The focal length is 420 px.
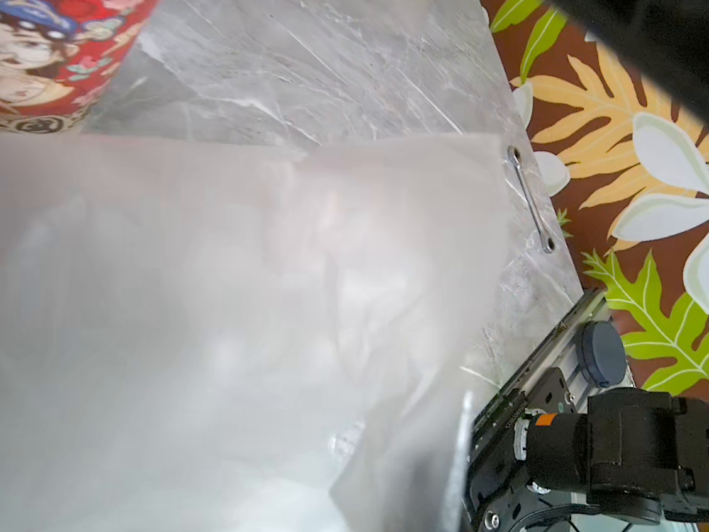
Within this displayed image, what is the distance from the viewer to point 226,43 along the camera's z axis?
308 millimetres

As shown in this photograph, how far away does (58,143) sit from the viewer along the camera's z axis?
0.229 metres

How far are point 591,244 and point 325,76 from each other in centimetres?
46.7

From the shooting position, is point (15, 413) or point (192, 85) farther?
point (192, 85)

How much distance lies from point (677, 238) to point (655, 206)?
0.048 meters

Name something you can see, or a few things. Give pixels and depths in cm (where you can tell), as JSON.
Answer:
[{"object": "transparent plastic carrier bag", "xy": [146, 354]}, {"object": "printed red cup", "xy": [16, 15], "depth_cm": 13.7}]

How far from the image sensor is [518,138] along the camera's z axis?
0.544 meters

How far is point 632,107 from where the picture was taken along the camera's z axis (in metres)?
0.501

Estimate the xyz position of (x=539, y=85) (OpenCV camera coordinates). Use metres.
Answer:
(0.278, -0.255, 0.588)

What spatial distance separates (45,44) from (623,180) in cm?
61.0

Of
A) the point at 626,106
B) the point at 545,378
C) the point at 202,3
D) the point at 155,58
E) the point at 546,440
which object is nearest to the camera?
the point at 155,58

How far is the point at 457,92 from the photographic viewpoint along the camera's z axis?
1.568 feet

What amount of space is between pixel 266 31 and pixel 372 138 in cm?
11.4

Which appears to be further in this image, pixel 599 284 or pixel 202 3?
pixel 599 284

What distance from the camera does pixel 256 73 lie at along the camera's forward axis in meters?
0.319

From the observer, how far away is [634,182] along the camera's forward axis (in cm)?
52.5

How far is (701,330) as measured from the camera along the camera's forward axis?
51.2cm

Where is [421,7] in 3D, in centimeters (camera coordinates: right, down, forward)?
(7.8, -27.9, 46.5)
